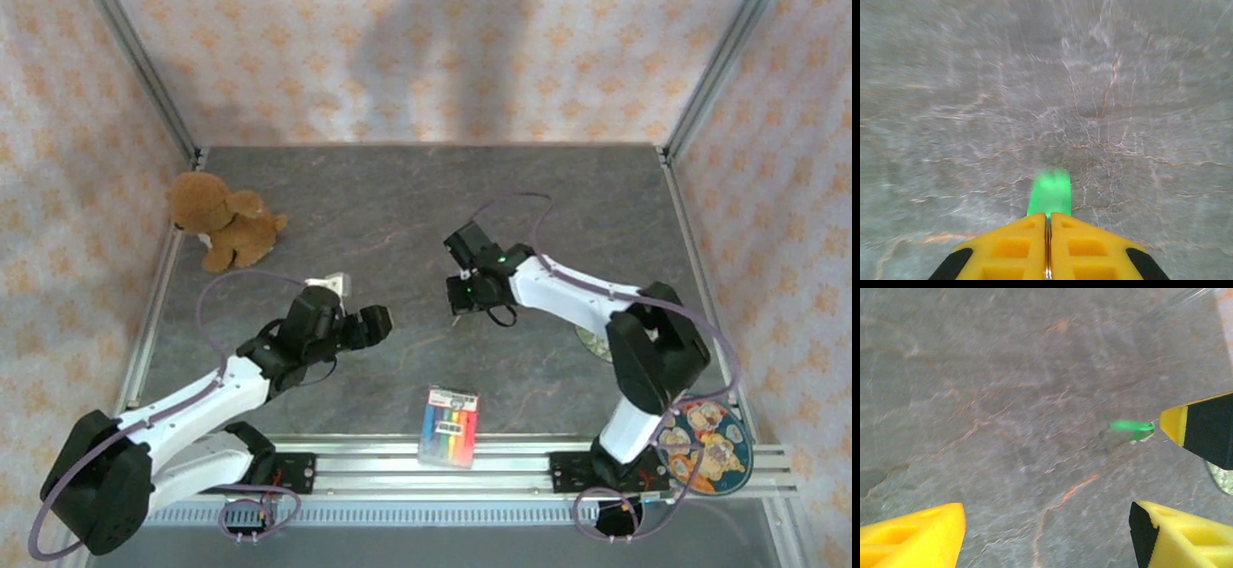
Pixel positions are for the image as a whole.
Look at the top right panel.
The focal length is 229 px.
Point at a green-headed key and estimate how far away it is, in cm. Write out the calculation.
Position in the image: (1050, 195)
Endpoints: (1030, 193), (1071, 193)
Size in the image = 1071 - 1030 = 41 px
Real size ≈ 2.6 cm
Depth = focal length · real size / size in the image = 229 · 2.6 / 41 = 14.5 cm
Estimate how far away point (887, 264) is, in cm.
17.2
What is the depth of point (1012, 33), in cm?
14.6
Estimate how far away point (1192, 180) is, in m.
0.14
